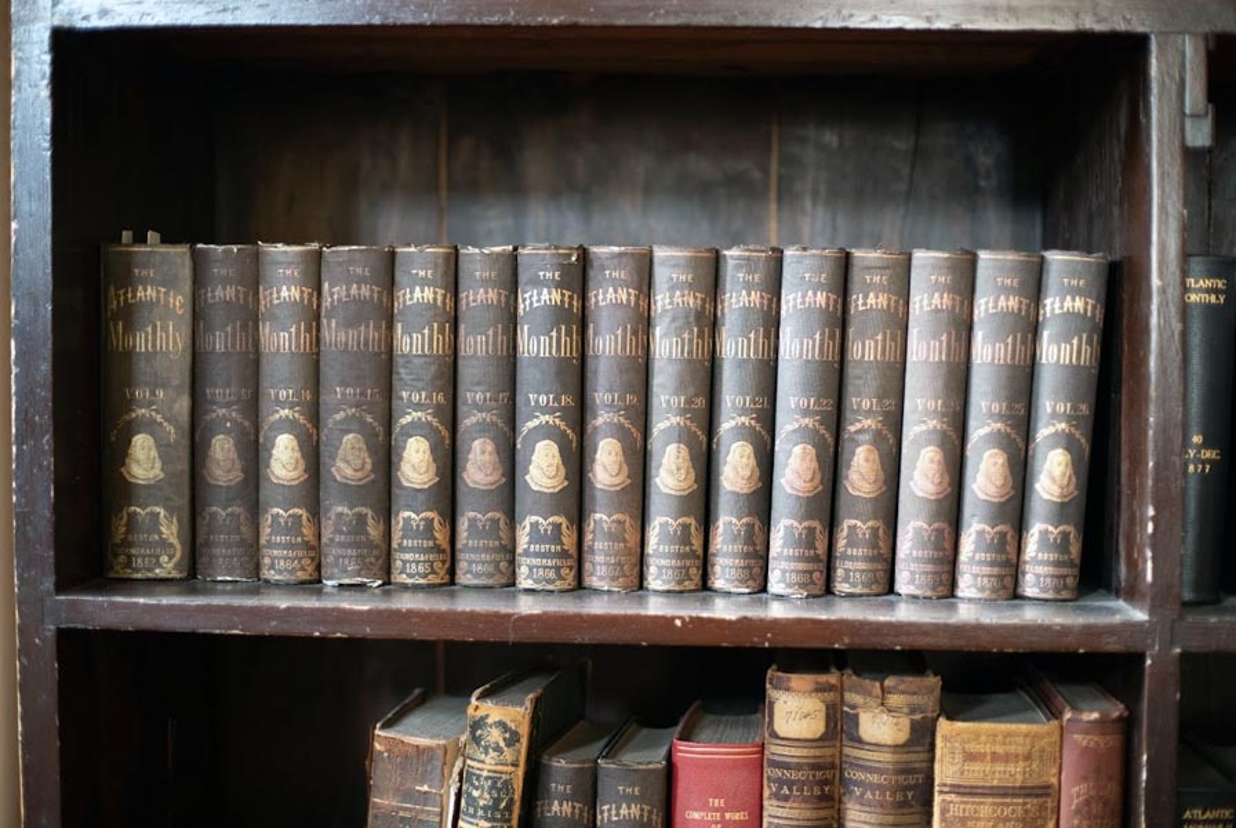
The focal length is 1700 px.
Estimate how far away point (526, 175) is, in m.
1.416
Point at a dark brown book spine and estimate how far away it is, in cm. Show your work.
Location: (804, 420)
Endpoints: (796, 596), (815, 251)
Size in pixels = sqrt((815 - 796)^2 + (596 - 251)^2) = 346 px
True size ≈ 24.6 cm
Depth = focal length * true size / size in pixels = 1700 * 24.6 / 346 = 120.9 cm
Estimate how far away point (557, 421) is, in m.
1.221
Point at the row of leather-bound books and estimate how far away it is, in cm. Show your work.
Location: (599, 420)
Endpoints: (109, 413), (1089, 420)
Size in pixels = sqrt((1089 - 109)^2 + (420 - 413)^2) = 980 px
True size ≈ 70.3 cm
Depth = focal length * true size / size in pixels = 1700 * 70.3 / 980 = 121.9 cm
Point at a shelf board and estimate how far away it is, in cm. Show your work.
Location: (602, 614)
Endpoints: (55, 606), (1148, 631)
Size in pixels = sqrt((1148 - 55)^2 + (631 - 606)^2) = 1093 px
True size ≈ 76.1 cm
Depth = focal length * true size / size in pixels = 1700 * 76.1 / 1093 = 118.4 cm
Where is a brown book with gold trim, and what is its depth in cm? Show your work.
Location: (146, 410)
Endpoints: (149, 236), (149, 576)
Size in pixels = 576 - 236 = 340 px
True size ≈ 24.5 cm
Depth = focal length * true size / size in pixels = 1700 * 24.5 / 340 = 122.5 cm
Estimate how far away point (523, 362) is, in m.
1.222
